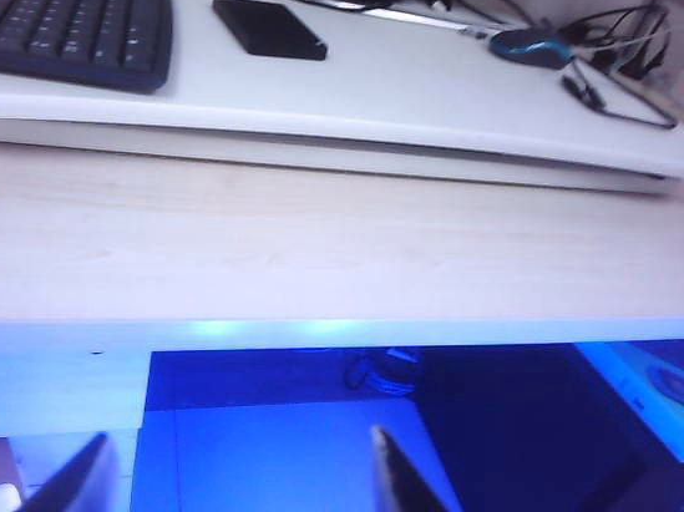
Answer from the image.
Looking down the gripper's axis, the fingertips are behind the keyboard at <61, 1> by 0.389 m.
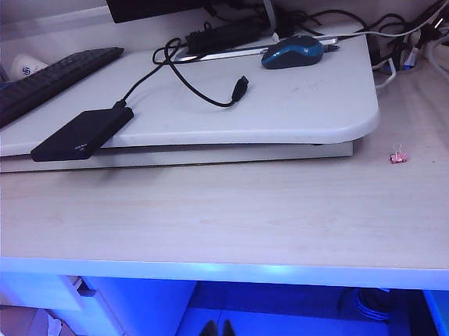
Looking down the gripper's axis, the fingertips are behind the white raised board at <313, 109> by 0.335 m.
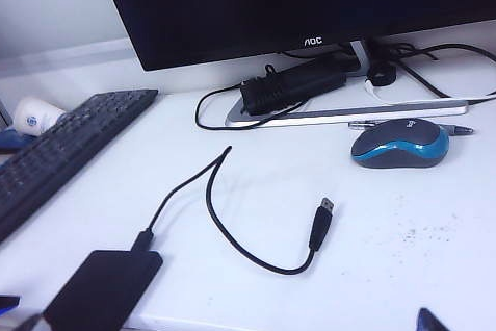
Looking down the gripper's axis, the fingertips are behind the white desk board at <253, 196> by 0.328 m.
